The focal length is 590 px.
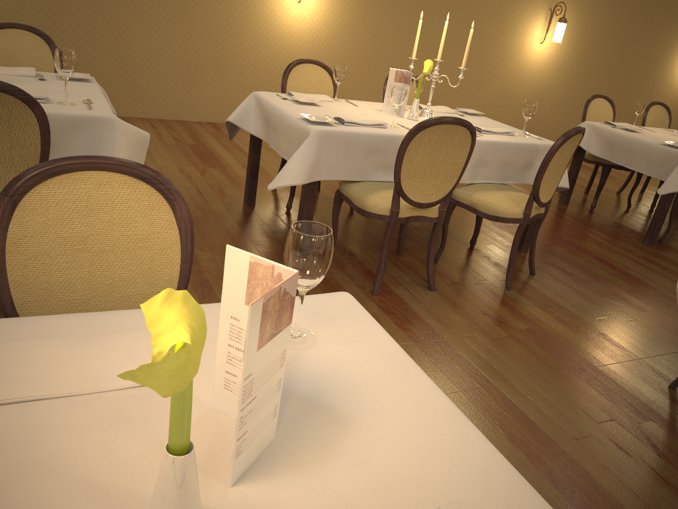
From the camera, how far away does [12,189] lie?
4.03ft

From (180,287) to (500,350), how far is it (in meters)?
1.76

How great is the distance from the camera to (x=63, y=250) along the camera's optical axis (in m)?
1.30

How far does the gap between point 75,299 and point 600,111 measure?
212 inches

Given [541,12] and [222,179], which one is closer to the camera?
[222,179]

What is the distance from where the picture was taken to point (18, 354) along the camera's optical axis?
36.0 inches

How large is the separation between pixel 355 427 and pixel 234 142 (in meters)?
4.88

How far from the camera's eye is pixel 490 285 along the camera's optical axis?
3403 mm

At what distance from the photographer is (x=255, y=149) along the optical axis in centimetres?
383

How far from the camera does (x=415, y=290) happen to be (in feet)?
10.4

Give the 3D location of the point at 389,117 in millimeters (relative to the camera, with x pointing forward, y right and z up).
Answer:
(3622, 312, 843)

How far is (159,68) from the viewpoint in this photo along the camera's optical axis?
5.71 m

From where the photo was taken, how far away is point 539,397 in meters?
2.43

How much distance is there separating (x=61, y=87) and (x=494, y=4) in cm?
566

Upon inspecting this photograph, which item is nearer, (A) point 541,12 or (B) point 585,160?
(B) point 585,160

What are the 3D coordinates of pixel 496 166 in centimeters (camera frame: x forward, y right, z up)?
(354, 95, 53)

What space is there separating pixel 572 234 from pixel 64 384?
433 centimetres

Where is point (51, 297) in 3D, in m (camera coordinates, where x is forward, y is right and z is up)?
(1.31, -0.64, -0.10)

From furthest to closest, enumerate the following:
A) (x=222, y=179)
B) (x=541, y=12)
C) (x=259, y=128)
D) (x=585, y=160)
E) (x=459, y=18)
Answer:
(x=541, y=12)
(x=459, y=18)
(x=585, y=160)
(x=222, y=179)
(x=259, y=128)

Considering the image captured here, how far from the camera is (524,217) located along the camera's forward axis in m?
3.26

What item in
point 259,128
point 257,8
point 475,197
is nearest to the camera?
point 475,197

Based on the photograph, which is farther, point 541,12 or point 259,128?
point 541,12

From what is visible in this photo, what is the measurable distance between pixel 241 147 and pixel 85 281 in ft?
13.8
